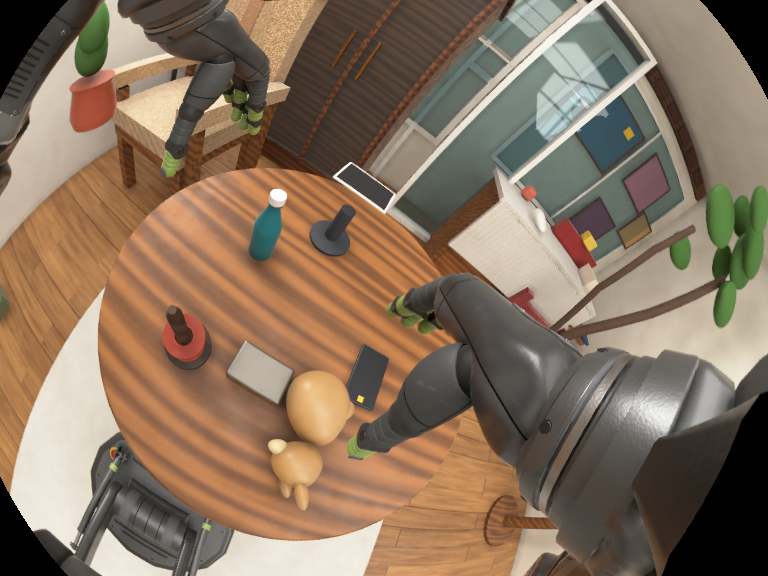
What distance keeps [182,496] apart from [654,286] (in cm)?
309.1

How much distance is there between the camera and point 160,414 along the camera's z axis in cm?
26.5

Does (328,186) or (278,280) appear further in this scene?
(328,186)

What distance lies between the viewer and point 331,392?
0.37 m

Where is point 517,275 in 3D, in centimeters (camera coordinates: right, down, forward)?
(89.6, -8.4, 157.2)

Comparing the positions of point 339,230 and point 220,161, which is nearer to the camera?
point 339,230

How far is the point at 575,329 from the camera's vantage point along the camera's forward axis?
123.8cm

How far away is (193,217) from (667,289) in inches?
121.00

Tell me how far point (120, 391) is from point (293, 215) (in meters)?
0.55

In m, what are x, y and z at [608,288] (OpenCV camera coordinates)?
(2.326, 0.005, 1.959)

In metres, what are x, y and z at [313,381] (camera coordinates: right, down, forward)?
(-0.109, 0.144, 0.369)

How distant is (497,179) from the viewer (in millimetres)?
1440

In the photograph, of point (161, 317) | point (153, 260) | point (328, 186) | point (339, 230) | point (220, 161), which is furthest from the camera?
point (220, 161)

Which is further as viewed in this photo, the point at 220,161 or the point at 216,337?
the point at 220,161

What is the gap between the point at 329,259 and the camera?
60.5cm

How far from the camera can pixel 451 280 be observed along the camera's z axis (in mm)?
131

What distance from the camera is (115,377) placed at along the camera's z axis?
0.778ft

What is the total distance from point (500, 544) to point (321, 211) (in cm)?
235.9

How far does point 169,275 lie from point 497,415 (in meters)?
0.54

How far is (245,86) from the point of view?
188mm

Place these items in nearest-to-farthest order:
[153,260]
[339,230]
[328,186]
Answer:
[153,260], [339,230], [328,186]

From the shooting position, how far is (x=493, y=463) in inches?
57.20

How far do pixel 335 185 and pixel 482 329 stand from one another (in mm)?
760
